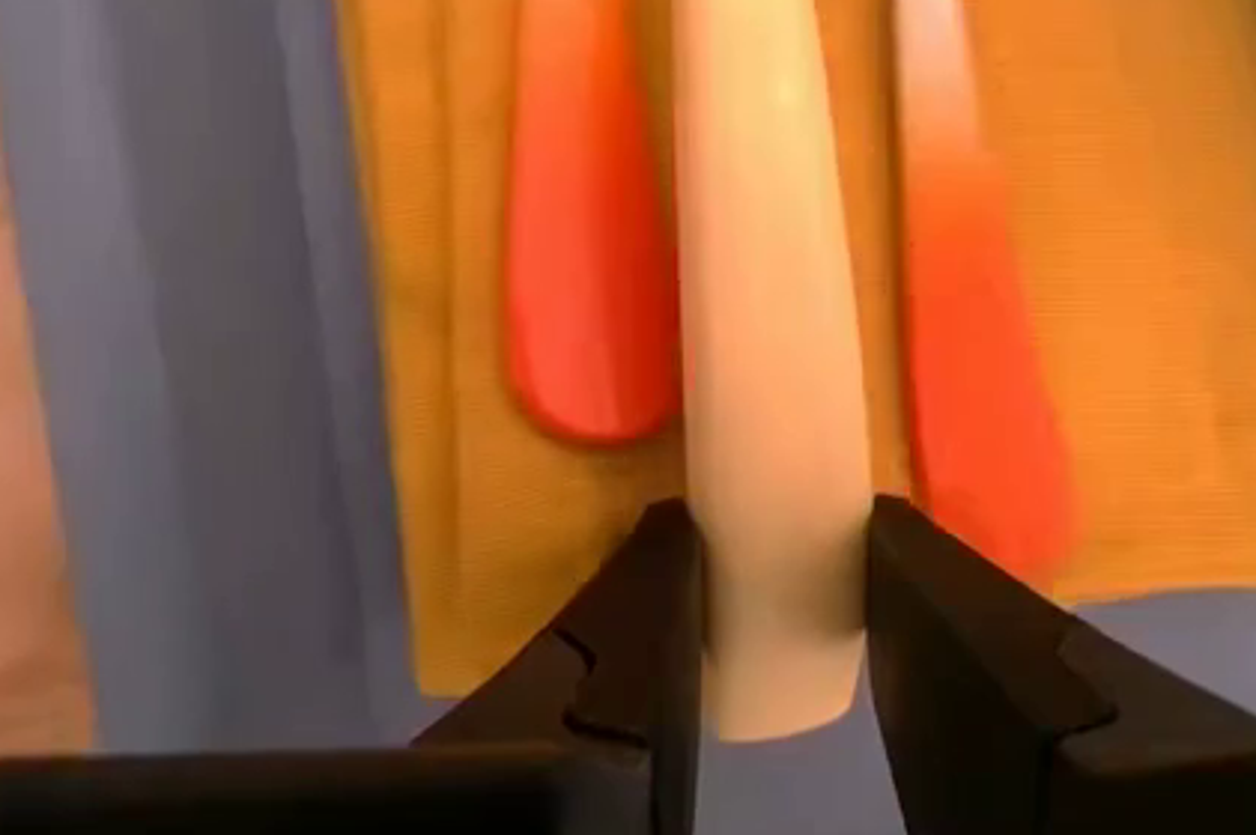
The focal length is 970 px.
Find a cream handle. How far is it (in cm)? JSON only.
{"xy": [774, 353], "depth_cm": 9.8}
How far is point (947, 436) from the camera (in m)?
0.113
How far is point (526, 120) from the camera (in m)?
0.104
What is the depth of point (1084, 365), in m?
0.120
